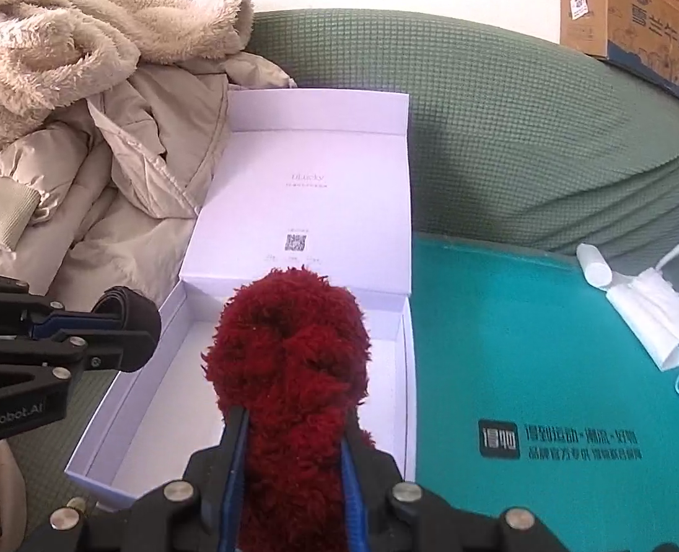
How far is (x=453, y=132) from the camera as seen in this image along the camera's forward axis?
50.2 centimetres

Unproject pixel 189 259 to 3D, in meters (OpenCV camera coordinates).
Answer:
(-0.148, -0.018, 0.362)

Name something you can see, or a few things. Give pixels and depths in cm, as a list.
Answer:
- green sofa [540,136]: 48.2 cm
- teal bag [571,353]: 36.3 cm

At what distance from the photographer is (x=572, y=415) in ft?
0.981

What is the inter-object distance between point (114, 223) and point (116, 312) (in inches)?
9.04

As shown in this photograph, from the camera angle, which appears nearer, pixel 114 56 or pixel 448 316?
pixel 114 56

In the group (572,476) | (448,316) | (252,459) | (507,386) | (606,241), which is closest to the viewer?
(252,459)

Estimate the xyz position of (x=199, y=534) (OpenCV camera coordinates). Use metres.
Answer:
(-0.027, 0.052, 0.060)

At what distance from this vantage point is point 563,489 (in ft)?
0.785

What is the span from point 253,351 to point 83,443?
0.617 feet

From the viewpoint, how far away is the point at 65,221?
0.307m

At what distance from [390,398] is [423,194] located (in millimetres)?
350

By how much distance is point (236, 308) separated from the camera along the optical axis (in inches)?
4.87

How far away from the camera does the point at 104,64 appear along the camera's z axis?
27.6 cm

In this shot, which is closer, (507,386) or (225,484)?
(225,484)

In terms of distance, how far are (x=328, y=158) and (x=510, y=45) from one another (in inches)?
12.39

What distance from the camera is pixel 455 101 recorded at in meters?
0.478

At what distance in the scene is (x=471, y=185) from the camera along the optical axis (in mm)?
547
